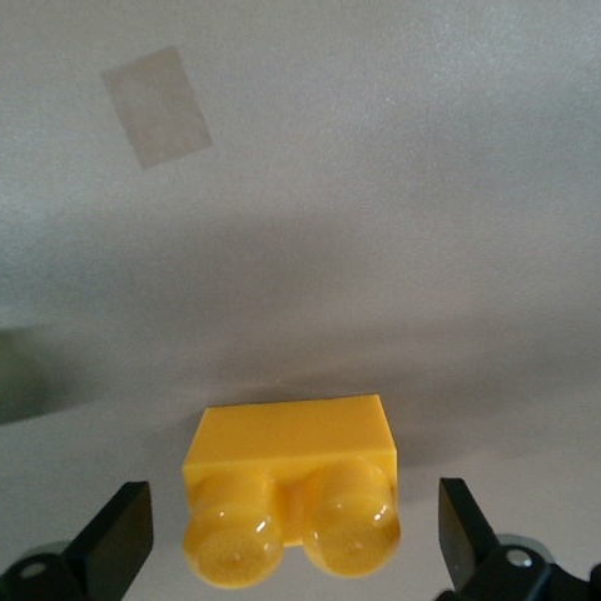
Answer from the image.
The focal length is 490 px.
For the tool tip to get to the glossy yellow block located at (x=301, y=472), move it 2 mm to the right, 15 mm up and 21 mm back.
